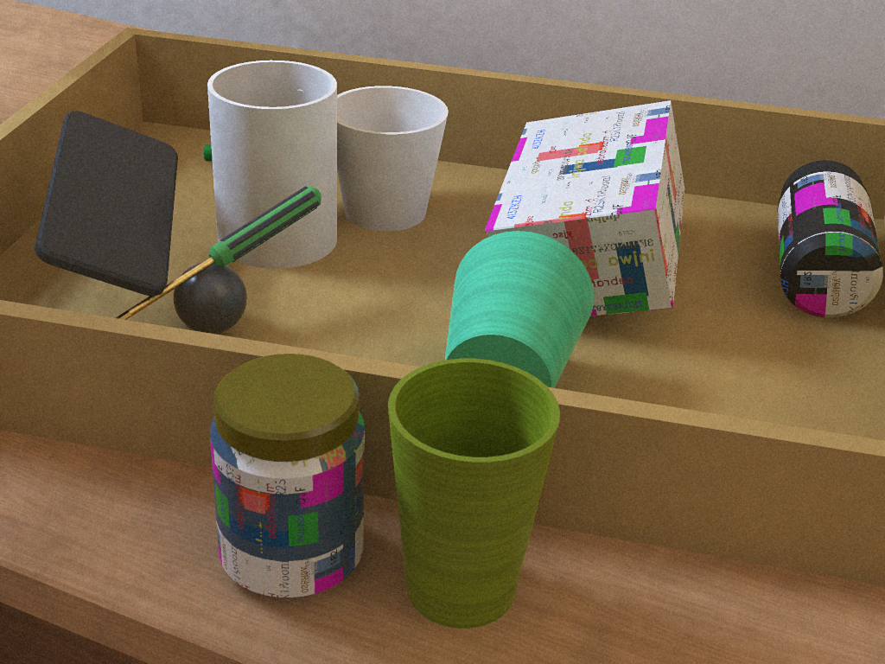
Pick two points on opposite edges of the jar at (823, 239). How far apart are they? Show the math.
Physical size: about 5.8 cm
Endpoints: (780, 247), (875, 230)
Size in pixels = sqrt((875 - 780)^2 + (247 - 230)^2) = 97 px
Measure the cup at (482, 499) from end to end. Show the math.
Physical size: about 11.7 cm
Endpoints: (468, 359), (495, 619)
Size in pixels = sqrt((495 - 468)^2 + (619 - 359)^2) = 261 px
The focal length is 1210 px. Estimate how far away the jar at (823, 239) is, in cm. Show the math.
Distance = focal length * physical size / size in pixels = 1210 * 5.8 / 97 = 72.4 cm
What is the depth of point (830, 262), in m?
0.743
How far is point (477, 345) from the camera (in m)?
0.617
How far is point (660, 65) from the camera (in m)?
1.044
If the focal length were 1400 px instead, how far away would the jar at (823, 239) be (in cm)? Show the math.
Distance = focal length * physical size / size in pixels = 1400 * 5.8 / 97 = 83.7 cm
